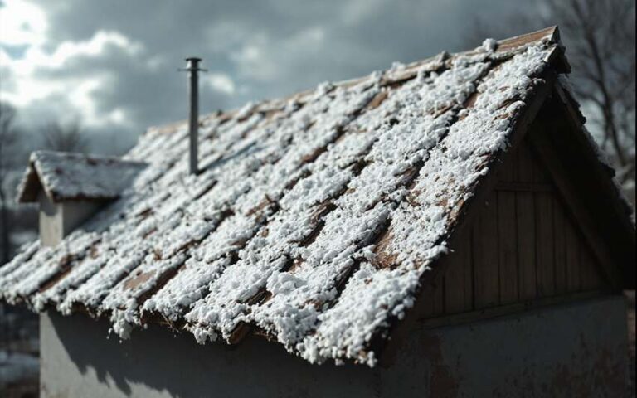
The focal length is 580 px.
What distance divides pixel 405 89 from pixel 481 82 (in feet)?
3.64

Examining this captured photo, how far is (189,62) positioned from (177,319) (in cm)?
514

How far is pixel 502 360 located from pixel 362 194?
1745 mm

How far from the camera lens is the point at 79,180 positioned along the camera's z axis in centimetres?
816

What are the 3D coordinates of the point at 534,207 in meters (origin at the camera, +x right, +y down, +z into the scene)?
(1.96, 0.08, 5.26)

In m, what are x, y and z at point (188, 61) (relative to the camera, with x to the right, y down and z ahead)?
(-1.86, -1.97, 8.32)

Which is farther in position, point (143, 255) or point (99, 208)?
point (99, 208)

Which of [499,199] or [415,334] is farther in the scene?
[499,199]

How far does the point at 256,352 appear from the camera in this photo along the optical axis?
13.9 ft

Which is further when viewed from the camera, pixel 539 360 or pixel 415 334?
pixel 539 360

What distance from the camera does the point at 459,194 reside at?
143 inches

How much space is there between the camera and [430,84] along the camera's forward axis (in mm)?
5652

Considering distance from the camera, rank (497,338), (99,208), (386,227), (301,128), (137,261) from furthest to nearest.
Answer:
(99,208), (301,128), (137,261), (497,338), (386,227)

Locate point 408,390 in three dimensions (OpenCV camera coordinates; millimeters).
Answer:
(581, 1234, 3748)

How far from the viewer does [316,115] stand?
22.6 ft

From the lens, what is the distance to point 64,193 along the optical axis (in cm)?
769

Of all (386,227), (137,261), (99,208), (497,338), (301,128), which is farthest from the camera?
(99,208)

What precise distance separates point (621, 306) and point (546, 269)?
4.60 ft

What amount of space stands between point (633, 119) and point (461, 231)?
88.9ft

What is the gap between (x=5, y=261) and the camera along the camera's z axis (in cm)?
4034

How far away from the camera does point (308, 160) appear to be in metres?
5.60

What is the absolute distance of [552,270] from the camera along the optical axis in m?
5.48

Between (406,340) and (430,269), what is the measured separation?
0.84 meters
